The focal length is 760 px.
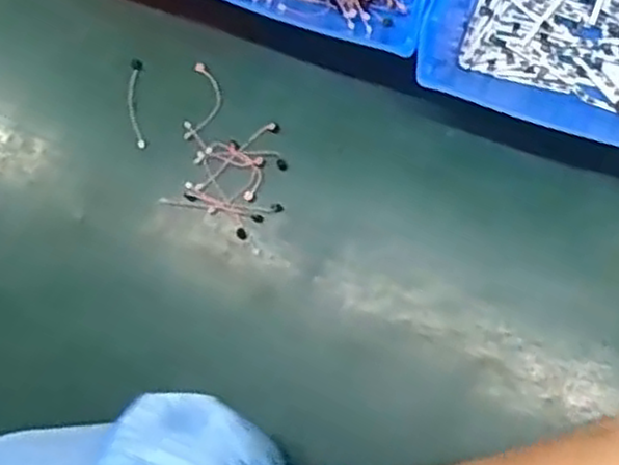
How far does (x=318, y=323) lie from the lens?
0.347m

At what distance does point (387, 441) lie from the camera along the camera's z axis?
33.2 centimetres

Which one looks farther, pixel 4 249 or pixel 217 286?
pixel 4 249

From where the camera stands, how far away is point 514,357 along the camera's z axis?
32.6cm

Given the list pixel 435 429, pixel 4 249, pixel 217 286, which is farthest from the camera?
pixel 4 249

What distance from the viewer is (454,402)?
1.078ft

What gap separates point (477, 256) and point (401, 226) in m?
0.037

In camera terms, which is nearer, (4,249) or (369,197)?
(369,197)

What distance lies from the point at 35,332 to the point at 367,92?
187mm

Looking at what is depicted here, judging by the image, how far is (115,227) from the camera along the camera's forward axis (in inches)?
15.18

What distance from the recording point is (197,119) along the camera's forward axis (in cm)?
38.6

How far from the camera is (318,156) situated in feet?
1.200

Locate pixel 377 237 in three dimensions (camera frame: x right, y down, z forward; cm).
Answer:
(3.2, 0.2, 35.1)

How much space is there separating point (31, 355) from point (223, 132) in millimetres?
130

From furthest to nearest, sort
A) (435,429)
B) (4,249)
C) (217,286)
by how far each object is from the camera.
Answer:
(4,249) > (217,286) > (435,429)

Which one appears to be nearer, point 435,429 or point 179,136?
point 435,429

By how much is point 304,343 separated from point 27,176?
166 mm

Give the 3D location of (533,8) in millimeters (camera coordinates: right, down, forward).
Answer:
(111, -110, 356)

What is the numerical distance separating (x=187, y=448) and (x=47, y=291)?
0.144 meters

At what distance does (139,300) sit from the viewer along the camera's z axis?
371 mm

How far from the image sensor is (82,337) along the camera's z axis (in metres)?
0.377

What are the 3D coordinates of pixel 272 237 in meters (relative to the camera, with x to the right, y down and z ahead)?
(-0.016, 0.001, 0.364)
